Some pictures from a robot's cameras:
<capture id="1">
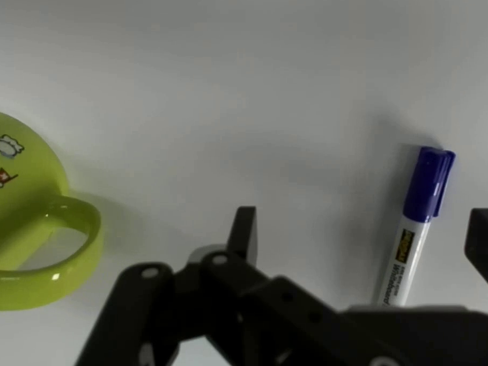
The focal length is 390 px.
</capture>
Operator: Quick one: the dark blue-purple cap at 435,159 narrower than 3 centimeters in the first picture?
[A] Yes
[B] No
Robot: [A]
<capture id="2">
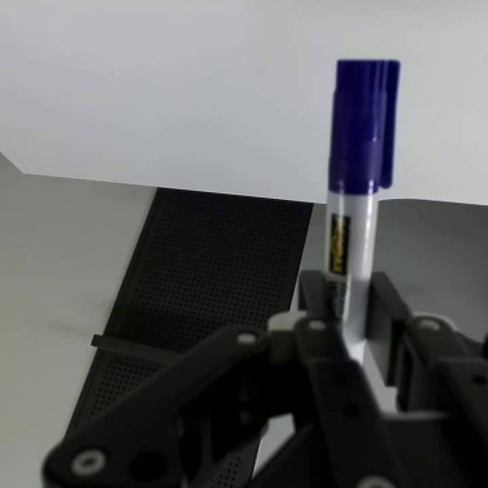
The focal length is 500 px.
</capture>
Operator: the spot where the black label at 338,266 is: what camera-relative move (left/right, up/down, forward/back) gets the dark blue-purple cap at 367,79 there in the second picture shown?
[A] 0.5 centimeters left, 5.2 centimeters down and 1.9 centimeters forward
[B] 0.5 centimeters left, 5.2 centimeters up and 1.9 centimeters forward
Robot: [A]
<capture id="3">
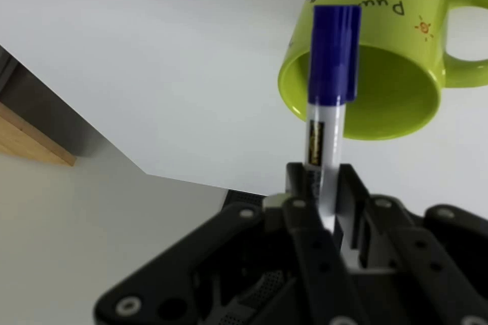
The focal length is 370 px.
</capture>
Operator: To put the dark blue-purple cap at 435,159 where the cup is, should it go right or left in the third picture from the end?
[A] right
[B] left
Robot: [B]
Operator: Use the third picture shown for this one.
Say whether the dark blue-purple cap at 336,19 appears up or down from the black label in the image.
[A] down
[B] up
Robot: [B]
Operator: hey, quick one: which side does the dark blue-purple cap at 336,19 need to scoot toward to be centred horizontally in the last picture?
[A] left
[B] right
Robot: [A]
